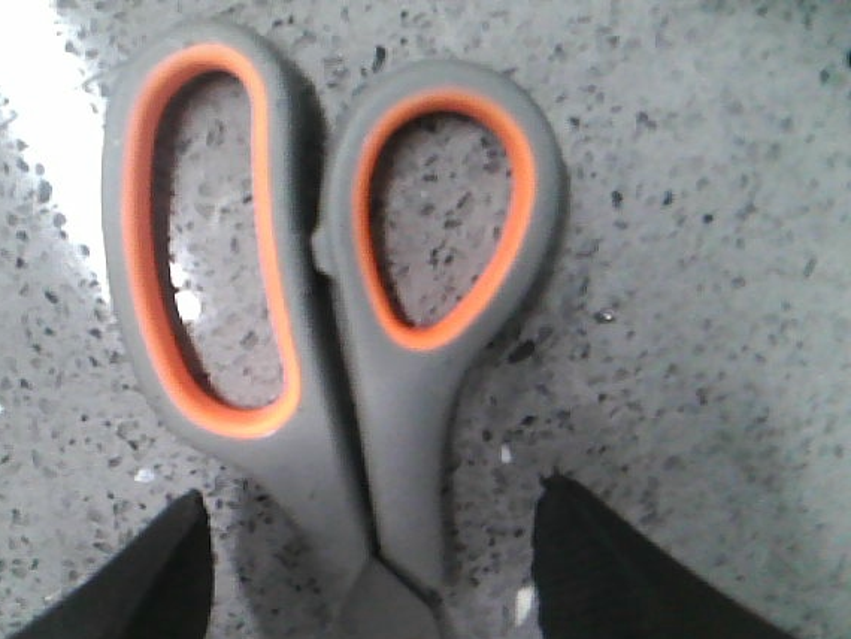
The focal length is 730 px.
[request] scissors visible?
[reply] yes
